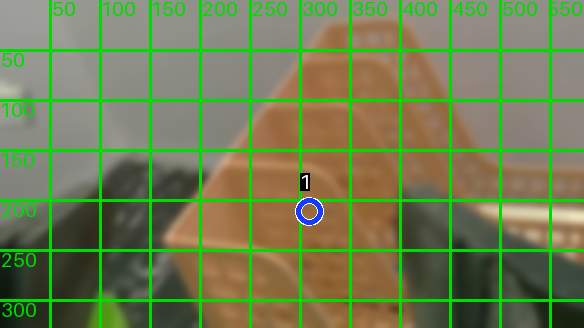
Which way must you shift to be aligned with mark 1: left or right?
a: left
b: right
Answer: b
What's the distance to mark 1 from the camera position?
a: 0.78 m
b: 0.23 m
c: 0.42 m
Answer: c
